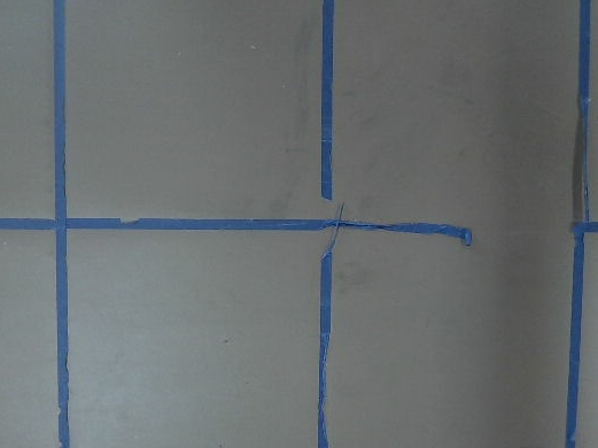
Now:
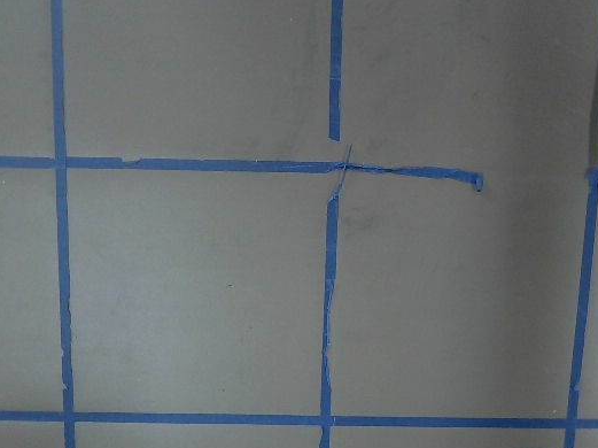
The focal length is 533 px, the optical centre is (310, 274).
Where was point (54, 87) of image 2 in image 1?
[56, 152]
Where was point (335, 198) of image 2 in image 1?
[329, 254]
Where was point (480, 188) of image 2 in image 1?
[469, 243]
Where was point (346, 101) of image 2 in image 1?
[337, 162]
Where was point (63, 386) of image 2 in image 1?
[60, 444]
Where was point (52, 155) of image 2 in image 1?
[52, 217]
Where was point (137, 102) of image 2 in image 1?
[136, 166]
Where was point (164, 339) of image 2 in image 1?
[161, 396]
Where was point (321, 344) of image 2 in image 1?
[318, 398]
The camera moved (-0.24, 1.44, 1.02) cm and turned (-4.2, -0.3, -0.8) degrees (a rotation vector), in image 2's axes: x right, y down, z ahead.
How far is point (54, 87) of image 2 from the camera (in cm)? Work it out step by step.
Match in image 1: (56, 152)
Lens distortion: small
Corrected for the turn = (56, 152) rotated by (4.2, 0.3, 0.8) degrees = (56, 107)
Parallax in y = 107 - 87 = 20 px
Pixels from centre = 107 - 274 = -167 px
Depth = (focal length * move down - pixels from centre * move ahead) / parallax = (533 * 1.44 - (-167) * 1.02) / 20 = (767.52 - (-170.34)) / 20 = 937.86 / 20 = 46.9 cm
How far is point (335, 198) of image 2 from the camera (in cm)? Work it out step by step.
Match in image 1: (329, 254)
Lens distortion: small
Corrected for the turn = (329, 254) rotated by (4.2, 0.3, 0.8) degrees = (332, 215)
Parallax in y = 215 - 198 = 17 px
Pixels from centre = 215 - 274 = -59 px
Depth = (focal length * move down - pixels from centre * move ahead) / parallax = (533 * 1.44 - (-59) * 1.02) / 17 = (767.52 - (-60.18)) / 17 = 827.7 / 17 = 48.7 cm
